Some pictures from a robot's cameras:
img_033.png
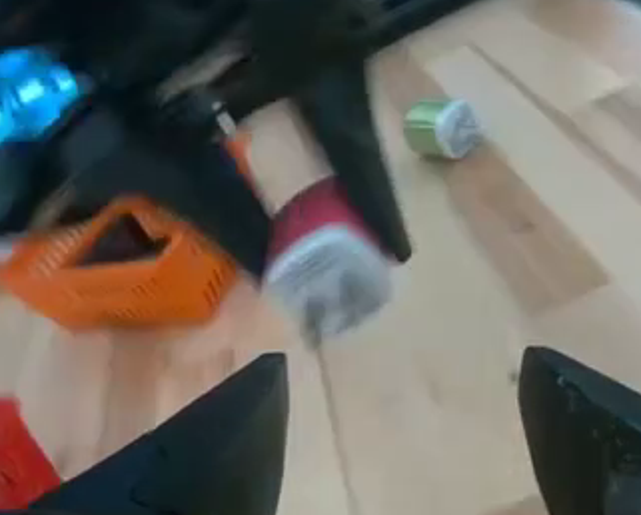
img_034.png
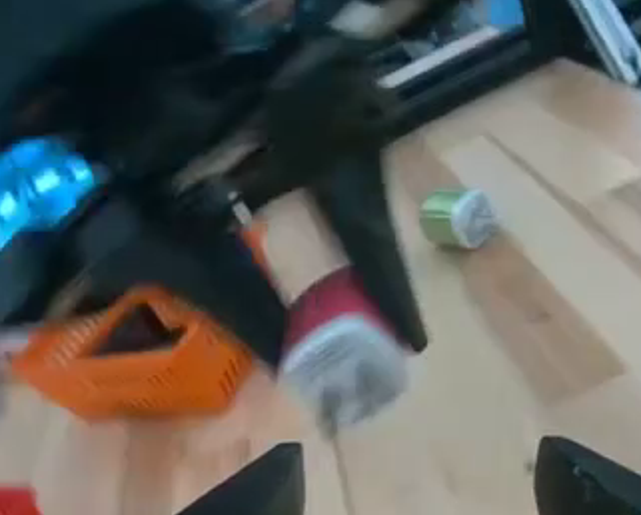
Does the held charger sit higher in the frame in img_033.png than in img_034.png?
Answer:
yes
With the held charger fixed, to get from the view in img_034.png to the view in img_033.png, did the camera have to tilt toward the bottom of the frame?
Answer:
yes
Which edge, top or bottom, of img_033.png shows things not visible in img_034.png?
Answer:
bottom
